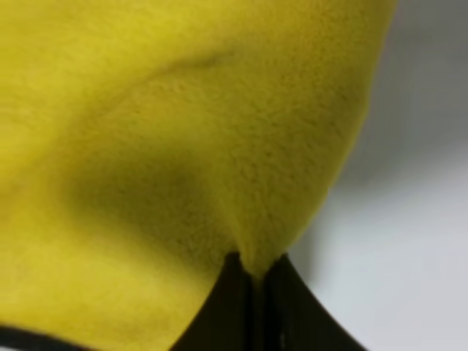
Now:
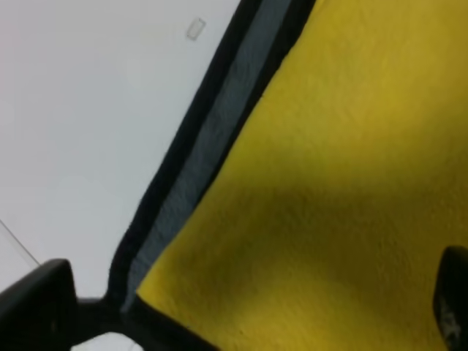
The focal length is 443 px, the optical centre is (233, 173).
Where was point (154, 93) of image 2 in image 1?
out of view
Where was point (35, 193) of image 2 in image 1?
out of view
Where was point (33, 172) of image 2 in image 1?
out of view
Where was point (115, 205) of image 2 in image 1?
out of view
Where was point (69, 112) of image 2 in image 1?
out of view
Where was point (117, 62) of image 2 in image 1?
out of view
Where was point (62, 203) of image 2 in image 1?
out of view
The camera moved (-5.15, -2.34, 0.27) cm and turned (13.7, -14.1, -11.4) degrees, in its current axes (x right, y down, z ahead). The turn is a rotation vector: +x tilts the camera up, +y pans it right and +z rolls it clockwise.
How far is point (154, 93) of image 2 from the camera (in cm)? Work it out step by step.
In image 1: out of view, so can't triangulate
Estimated depth ≈ 19.3 cm
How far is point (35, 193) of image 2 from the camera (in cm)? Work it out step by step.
In image 1: out of view, so can't triangulate
Estimated depth ≈ 20.6 cm
